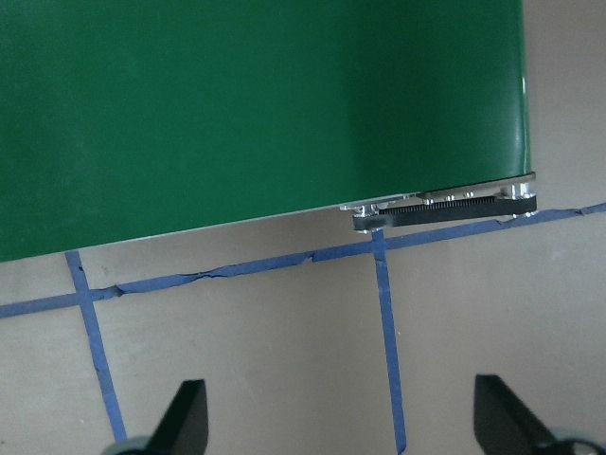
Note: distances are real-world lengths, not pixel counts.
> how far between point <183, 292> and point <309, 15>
8.7 inches
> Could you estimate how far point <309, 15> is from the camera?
9.9 inches
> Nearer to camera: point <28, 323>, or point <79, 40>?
point <79, 40>
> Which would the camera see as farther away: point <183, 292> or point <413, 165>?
point <183, 292>
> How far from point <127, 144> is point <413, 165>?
6.8 inches
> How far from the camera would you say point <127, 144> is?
10.0 inches
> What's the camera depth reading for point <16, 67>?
9.6 inches
